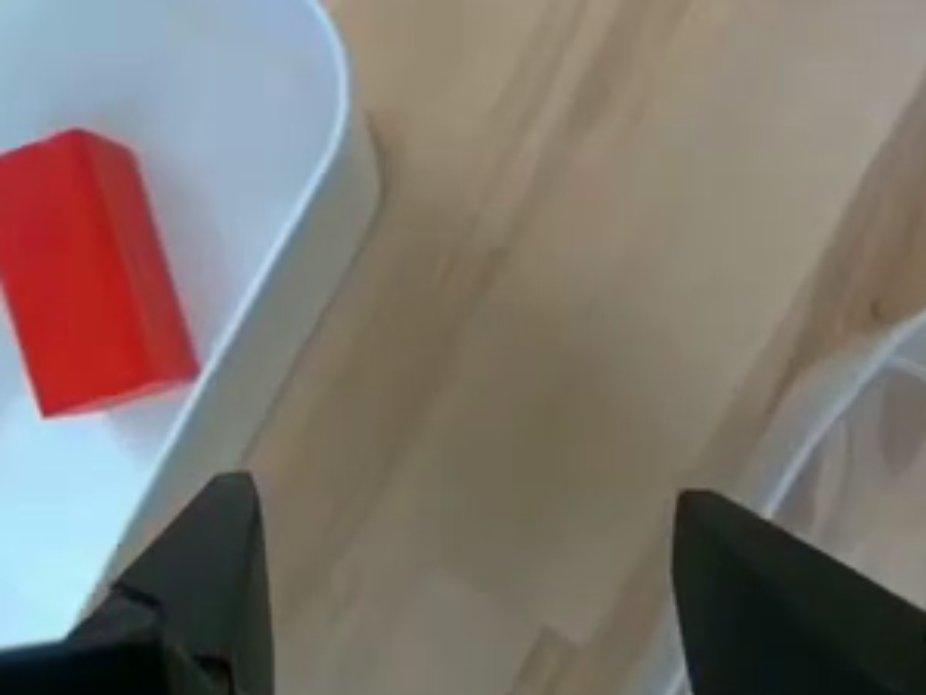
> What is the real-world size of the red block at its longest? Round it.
6 cm
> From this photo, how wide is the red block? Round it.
4 cm
